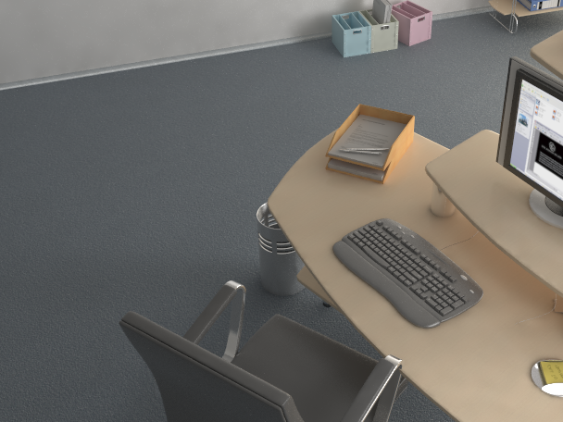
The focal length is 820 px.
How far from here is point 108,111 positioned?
4878 mm

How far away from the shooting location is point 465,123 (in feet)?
15.1

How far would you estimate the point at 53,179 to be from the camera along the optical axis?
4329 mm

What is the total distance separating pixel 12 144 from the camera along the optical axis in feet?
15.2

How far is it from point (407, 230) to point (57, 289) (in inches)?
67.9

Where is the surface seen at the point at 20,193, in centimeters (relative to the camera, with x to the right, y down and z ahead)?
(-136, -9, 424)

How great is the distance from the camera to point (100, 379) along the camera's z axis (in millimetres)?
3232

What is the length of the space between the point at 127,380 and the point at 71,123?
6.74 ft

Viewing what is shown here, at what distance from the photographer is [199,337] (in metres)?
2.38

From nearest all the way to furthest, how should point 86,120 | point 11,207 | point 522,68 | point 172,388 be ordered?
point 172,388, point 522,68, point 11,207, point 86,120

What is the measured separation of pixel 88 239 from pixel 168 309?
66 centimetres

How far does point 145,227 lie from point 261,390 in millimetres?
2259

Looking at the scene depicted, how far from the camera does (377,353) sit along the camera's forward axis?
3294 millimetres

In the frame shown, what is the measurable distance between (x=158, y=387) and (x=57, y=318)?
1.38 meters

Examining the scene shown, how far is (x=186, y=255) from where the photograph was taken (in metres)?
3.80

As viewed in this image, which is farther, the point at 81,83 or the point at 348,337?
the point at 81,83

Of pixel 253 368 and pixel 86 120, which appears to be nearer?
pixel 253 368

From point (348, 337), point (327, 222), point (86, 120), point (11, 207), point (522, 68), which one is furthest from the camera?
point (86, 120)

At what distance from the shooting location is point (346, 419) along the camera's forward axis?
213cm

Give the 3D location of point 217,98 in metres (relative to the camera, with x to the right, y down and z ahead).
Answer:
(-0.39, -0.68, 4.95)

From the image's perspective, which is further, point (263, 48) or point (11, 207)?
point (263, 48)

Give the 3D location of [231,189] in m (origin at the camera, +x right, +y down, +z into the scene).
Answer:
(-0.25, -0.11, 4.20)

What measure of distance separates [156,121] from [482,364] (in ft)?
9.67
